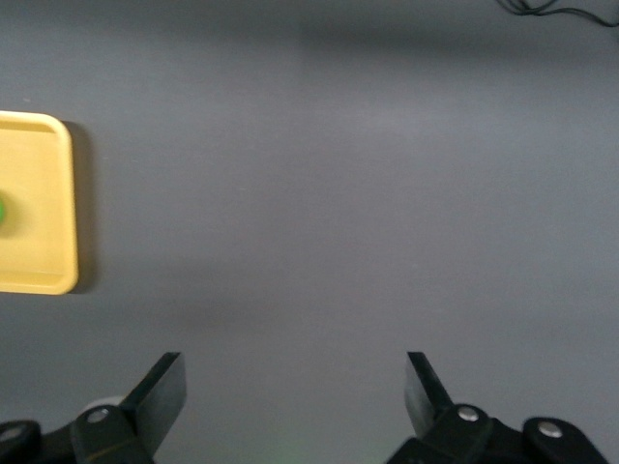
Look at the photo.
- The point at column 117, row 146 and the point at column 481, row 430: which is further from the camera?
- the point at column 117, row 146
- What is the depth value of the point at column 553, row 431?
- approximately 9.4 cm
- Estimate the distance from the camera to the point at column 216, row 126.
- approximately 54.8 cm
- So how far away from us is the point at column 126, row 32 in this picture?
- approximately 52.3 cm
- how far between the point at column 216, row 126 and the point at column 553, row 431
- approximately 53.8 cm
- Give the depth of the point at column 556, row 299 relative to the camera.
- approximately 60.4 cm
- What's the z-distance of the point at column 257, row 43 from the camera?
- approximately 52.8 cm
